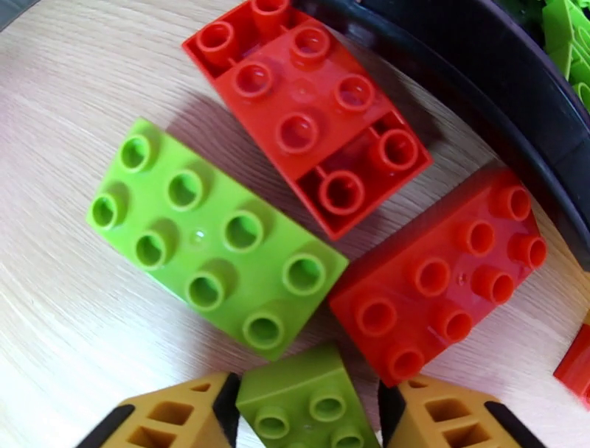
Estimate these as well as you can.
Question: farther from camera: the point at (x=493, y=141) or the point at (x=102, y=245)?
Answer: the point at (x=102, y=245)

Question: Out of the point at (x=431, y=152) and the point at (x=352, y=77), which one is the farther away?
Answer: the point at (x=431, y=152)

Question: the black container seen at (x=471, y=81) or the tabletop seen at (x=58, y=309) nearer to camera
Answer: the black container

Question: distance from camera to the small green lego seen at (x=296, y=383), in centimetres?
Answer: ~7.3 centimeters

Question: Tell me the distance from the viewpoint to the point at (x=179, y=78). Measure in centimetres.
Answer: ~8.2 centimeters

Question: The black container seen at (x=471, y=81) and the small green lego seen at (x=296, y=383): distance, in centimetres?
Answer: ~8.3 centimeters

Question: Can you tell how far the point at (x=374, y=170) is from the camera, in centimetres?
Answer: ~6.9 centimeters

